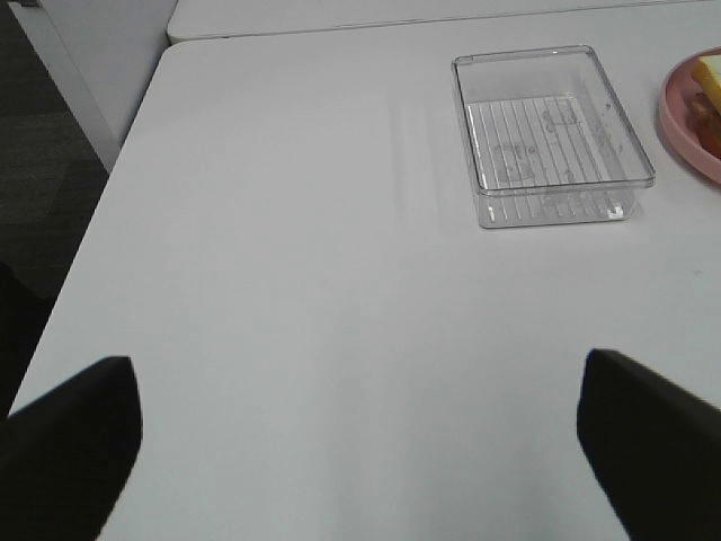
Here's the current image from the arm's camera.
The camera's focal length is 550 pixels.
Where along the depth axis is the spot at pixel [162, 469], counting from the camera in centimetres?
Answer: approx. 35.8 cm
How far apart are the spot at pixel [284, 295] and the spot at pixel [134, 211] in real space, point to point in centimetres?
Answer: approx. 18.0 cm
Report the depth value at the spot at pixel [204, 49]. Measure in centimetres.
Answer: approx. 68.5 cm
